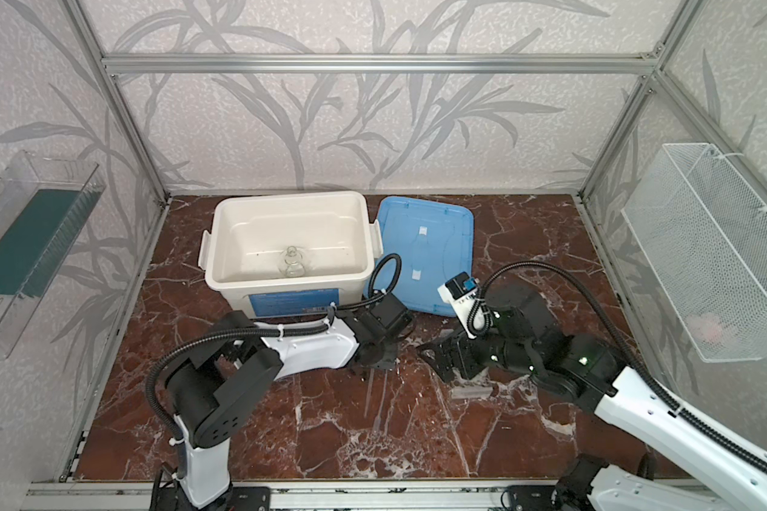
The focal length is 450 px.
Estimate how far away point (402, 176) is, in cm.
124.0
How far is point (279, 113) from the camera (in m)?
1.087
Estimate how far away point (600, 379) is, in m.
0.507
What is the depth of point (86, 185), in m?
0.740
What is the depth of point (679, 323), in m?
0.767
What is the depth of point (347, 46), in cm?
96.0
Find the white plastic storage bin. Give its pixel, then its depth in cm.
(265, 254), 109.8 cm
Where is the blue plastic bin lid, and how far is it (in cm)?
(387, 277), 105.1 cm
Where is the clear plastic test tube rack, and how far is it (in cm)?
(472, 388), 86.4 cm
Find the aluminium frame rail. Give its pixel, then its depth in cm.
(112, 64), 95.5 cm
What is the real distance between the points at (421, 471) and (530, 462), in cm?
20.1
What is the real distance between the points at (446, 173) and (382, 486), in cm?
79.2
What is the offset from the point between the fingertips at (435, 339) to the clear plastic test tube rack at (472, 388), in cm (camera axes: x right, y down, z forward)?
9.2, 12.1, 10.8
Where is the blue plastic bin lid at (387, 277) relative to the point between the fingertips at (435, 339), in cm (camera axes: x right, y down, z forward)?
-6.0, -7.3, 29.5
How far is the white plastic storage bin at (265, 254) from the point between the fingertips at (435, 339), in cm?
50.9
